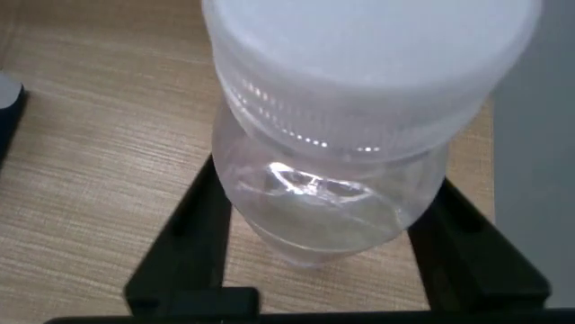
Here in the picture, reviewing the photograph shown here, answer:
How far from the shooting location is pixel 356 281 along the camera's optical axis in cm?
20.6

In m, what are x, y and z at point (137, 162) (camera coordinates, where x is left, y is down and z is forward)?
(0.122, 0.002, 0.241)

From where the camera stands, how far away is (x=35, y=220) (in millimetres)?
225

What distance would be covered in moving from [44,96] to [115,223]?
5.65 inches

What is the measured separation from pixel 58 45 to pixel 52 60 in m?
0.019

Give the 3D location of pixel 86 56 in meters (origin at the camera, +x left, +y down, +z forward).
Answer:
(0.192, -0.099, 0.282)

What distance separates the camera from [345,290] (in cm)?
20.4

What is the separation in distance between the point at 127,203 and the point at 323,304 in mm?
165

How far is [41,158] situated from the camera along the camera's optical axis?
0.797 feet

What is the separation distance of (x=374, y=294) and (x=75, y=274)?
213 millimetres

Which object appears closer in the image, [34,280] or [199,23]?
[34,280]

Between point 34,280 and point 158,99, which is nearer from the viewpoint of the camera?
point 34,280

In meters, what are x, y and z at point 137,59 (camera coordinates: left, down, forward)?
(0.142, -0.095, 0.279)

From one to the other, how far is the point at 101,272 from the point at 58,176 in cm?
8.8

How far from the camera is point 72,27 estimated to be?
0.970 feet

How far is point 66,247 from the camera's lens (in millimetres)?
217

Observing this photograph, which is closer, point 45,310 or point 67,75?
point 45,310

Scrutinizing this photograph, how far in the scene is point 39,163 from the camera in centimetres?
24.2

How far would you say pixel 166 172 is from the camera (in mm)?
238

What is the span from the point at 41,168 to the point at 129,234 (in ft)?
0.322

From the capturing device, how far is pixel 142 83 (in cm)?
26.9
